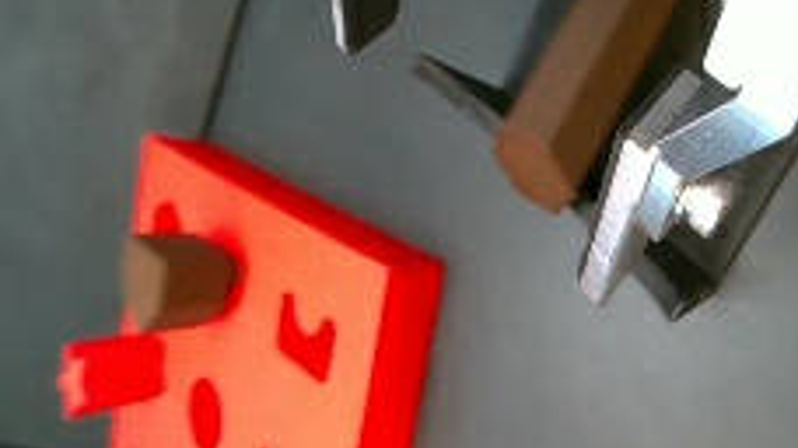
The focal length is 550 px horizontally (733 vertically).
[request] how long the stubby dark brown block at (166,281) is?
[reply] About 56 millimeters, I think.
